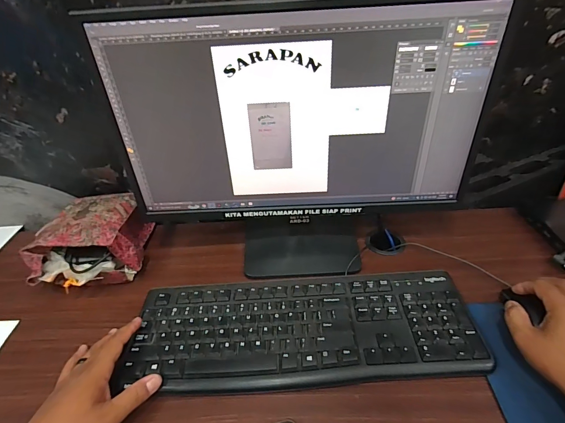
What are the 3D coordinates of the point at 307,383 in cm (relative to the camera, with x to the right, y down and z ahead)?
(2.9, 19.7, 38.0)

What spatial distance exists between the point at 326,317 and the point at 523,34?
0.486 m

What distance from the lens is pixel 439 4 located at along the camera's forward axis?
0.366m

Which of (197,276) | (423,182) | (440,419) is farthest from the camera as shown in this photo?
(197,276)

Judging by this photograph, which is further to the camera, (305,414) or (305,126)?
(305,126)

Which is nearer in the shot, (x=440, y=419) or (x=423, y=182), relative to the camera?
(x=440, y=419)

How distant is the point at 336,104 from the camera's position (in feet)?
1.405

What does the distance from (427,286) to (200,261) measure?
0.360m

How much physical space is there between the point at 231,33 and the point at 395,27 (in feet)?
0.615

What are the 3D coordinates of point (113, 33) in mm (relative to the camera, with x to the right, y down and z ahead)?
(-195, -205, 382)

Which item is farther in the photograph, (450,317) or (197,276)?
(197,276)

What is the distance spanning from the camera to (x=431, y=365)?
38.1cm

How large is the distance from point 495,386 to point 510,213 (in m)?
0.358

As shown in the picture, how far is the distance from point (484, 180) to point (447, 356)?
37.6 centimetres

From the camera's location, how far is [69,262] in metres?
0.510

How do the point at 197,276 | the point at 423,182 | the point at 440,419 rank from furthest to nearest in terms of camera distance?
1. the point at 197,276
2. the point at 423,182
3. the point at 440,419

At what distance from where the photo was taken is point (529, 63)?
1.629ft

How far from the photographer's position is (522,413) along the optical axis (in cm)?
34.6

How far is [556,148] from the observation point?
0.582 meters

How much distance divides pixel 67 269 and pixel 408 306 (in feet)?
1.633

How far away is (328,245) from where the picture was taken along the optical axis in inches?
22.00

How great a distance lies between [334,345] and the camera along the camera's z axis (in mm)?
401

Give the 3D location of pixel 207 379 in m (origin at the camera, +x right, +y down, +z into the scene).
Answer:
(-0.089, 0.200, 0.393)
